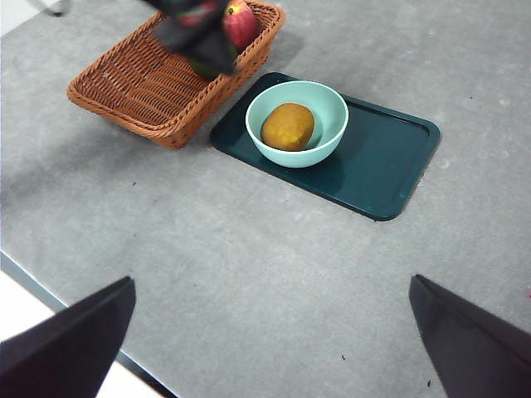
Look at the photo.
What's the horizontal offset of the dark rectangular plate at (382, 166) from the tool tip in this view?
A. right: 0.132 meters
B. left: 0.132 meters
A
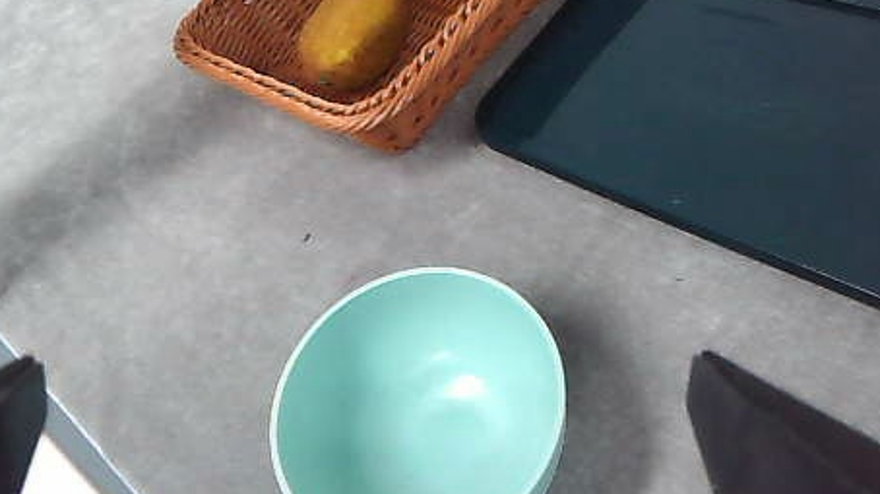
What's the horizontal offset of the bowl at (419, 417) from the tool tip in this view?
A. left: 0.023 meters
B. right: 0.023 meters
B
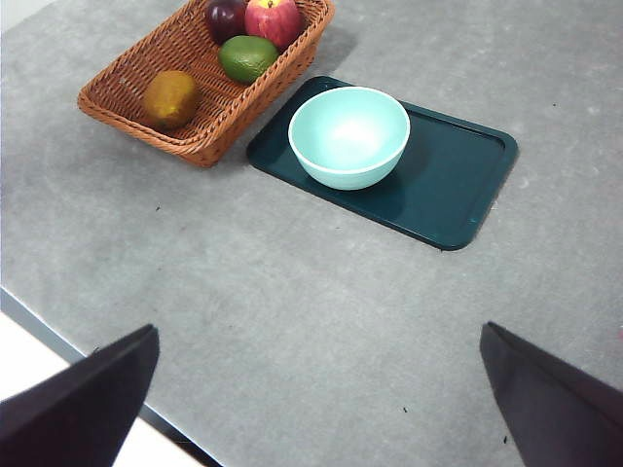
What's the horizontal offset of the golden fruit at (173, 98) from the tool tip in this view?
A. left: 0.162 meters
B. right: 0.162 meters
A
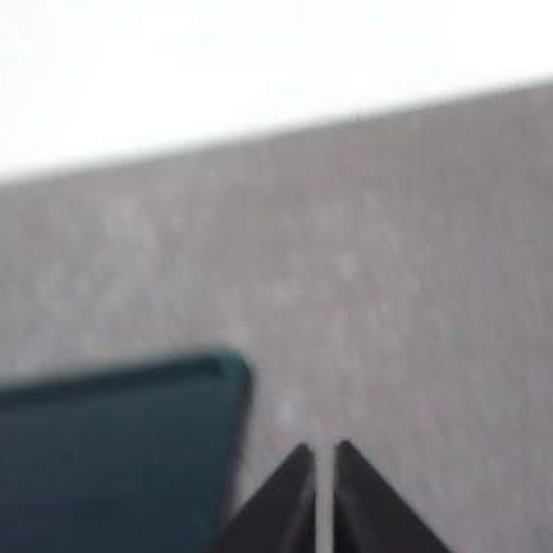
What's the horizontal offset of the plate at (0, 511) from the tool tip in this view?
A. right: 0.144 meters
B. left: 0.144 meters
B
